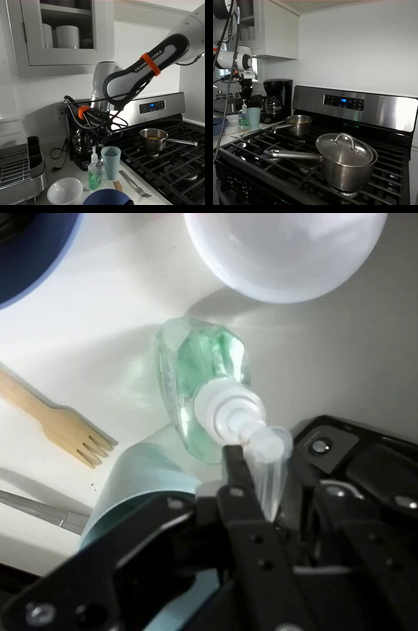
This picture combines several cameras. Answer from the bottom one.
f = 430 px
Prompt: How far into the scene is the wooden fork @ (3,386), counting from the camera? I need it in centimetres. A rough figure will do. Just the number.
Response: 29

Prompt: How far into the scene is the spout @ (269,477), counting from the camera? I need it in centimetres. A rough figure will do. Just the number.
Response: 16

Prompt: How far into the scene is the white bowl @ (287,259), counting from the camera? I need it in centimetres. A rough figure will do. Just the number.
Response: 31

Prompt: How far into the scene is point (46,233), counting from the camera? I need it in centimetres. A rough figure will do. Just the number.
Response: 26

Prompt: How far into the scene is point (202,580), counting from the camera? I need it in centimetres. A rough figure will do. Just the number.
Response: 24

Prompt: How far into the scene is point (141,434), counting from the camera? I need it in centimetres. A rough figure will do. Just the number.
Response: 32

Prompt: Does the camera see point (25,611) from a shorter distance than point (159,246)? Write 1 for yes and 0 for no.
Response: 1

